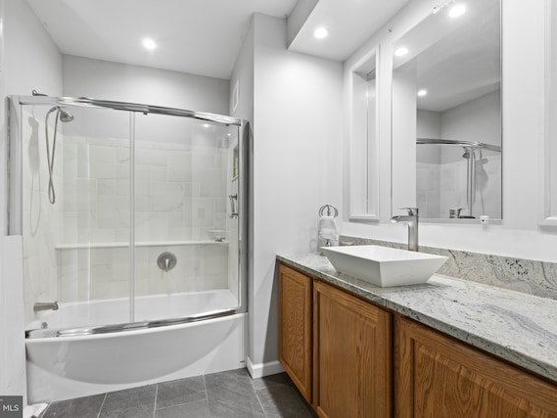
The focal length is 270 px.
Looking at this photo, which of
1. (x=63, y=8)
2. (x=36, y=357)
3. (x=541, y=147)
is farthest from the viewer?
(x=63, y=8)

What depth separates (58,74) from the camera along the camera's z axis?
2.37 metres

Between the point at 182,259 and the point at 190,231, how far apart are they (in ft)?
0.75

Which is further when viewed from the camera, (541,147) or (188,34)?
(188,34)

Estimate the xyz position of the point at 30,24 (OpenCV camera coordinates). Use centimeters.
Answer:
(-175, -130, 186)

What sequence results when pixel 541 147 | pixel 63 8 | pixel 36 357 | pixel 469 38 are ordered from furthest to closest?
pixel 63 8 > pixel 36 357 > pixel 469 38 > pixel 541 147

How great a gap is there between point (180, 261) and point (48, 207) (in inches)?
36.5

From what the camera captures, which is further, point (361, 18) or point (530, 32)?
point (361, 18)

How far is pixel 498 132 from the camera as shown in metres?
1.21

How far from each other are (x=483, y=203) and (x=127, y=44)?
287 centimetres

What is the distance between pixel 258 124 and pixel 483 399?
1.79m

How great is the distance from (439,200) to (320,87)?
124 cm

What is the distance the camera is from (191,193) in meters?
2.09

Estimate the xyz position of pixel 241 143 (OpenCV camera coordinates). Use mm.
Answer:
(-286, -497, 2058)

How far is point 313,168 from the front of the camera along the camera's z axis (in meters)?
2.13

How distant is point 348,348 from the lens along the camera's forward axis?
46.3 inches

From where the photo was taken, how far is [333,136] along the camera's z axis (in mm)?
2200

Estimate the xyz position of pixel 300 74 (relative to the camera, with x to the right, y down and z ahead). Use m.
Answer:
(0.16, -1.02, 2.09)

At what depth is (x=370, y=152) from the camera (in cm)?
202

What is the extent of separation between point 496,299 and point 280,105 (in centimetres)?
168

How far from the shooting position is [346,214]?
220 centimetres

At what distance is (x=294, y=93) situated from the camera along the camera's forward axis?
206cm

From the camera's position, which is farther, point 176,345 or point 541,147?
point 176,345
